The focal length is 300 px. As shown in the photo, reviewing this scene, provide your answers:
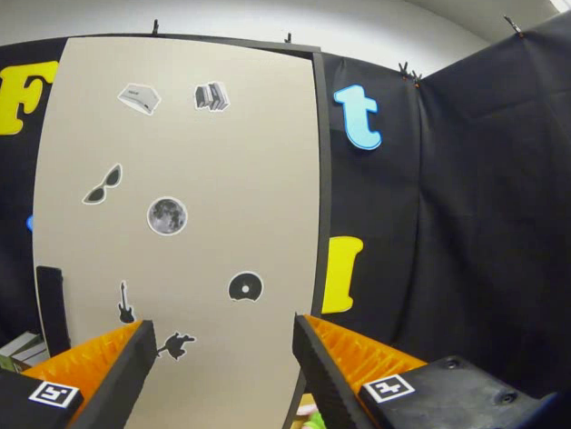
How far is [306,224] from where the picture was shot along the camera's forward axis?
37.2 centimetres

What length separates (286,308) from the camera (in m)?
0.359

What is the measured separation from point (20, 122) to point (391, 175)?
1331 millimetres

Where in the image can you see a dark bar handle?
(52,308)

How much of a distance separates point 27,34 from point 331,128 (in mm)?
1408

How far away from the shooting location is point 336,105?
942mm

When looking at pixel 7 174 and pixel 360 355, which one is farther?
pixel 7 174

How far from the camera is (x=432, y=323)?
99.7 cm

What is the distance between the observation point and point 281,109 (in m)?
0.364

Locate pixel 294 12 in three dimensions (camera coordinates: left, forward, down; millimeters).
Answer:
(-95, 1001, -980)

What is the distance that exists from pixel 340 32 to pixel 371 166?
2.304 ft

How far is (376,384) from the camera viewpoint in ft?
0.255

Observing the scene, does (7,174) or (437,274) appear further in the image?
(437,274)

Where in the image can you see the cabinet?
[180,238]

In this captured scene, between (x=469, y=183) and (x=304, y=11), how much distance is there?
104.4 cm

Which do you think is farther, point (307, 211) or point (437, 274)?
point (437, 274)

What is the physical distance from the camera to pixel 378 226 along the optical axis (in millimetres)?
995

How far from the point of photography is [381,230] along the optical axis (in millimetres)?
1001

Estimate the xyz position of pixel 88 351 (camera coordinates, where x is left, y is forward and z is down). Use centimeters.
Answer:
(7.7, 9.1, 6.8)
